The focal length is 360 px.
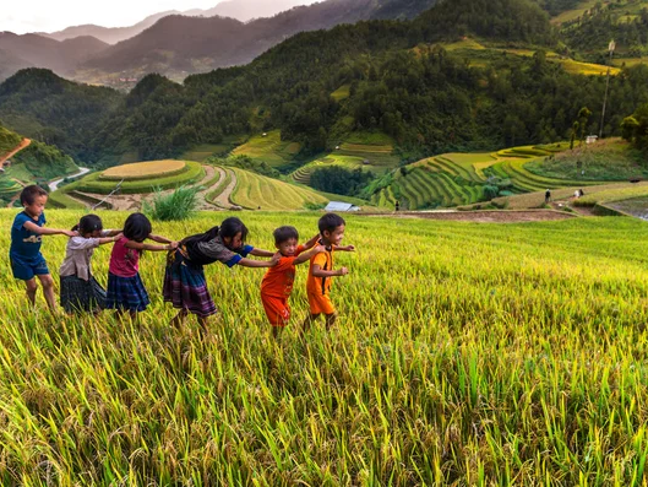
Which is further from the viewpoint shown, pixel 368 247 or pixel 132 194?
pixel 132 194

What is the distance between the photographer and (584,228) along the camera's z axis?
15.4 metres

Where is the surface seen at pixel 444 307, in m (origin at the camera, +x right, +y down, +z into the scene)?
(1.28, 0.68, 3.86)

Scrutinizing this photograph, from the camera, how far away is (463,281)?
15.7 feet

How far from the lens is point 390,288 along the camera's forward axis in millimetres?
4311

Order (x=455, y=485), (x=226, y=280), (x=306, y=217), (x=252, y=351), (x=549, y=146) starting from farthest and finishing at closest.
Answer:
(x=549, y=146)
(x=306, y=217)
(x=226, y=280)
(x=252, y=351)
(x=455, y=485)

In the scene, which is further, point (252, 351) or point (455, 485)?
point (252, 351)

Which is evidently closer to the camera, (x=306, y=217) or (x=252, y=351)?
(x=252, y=351)

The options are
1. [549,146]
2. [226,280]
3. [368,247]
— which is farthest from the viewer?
[549,146]

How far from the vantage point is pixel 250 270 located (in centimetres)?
498

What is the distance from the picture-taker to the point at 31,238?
12.6ft

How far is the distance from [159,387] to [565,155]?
54.2 m

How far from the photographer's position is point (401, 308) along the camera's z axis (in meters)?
3.73

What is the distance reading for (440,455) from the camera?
5.38ft

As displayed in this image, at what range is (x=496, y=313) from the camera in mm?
3640

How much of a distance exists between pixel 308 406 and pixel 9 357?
201 centimetres

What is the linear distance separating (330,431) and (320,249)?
4.89ft

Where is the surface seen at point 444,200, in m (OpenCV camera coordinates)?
(17.58, -6.28, 53.08)

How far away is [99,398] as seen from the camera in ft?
6.57

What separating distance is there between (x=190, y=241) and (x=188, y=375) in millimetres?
1178

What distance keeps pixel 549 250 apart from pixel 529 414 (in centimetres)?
918

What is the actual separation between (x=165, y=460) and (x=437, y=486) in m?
1.18

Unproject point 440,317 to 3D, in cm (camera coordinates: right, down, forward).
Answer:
(113, 72, 352)
